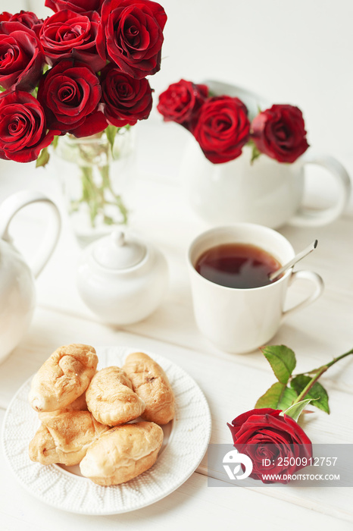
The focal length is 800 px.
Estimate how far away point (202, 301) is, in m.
0.672
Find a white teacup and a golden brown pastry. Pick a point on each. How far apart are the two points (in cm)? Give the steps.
White teacup: pixel (244, 305), depth ≈ 65.2 cm
Golden brown pastry: pixel (122, 453), depth ≈ 57.2 cm
Difference in the image plane ≈ 13.9 cm
Depth difference = 65.2 − 57.2 = 8.0 cm
Straight-line distance = √(difference in the image plane² + depth difference²) = √(13.9² + 8.0²) = 16.0 cm
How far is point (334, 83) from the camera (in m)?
1.034
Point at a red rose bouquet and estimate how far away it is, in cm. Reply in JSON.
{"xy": [234, 124], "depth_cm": 72.0}
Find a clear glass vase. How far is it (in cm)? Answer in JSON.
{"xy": [96, 180], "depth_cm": 78.1}
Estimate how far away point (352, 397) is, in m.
0.660
